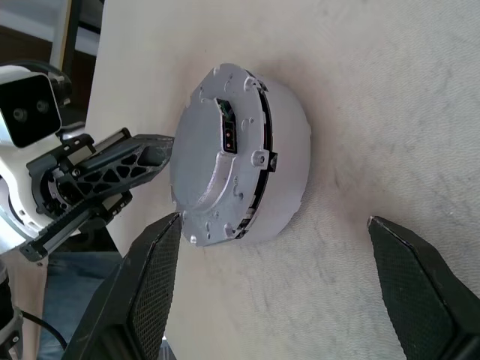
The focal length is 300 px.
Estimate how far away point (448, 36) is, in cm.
9.2
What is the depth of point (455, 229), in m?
0.087
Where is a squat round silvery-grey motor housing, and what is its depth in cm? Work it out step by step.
Position in the image: (241, 159)
Endpoints: (240, 67), (240, 241)
Apparent size = 241 - 67 = 174 px
Physical size ~ 7.3 cm
Depth = focal length * physical size / apparent size = 300 * 7.3 / 174 = 12.6 cm
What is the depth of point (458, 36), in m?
0.090
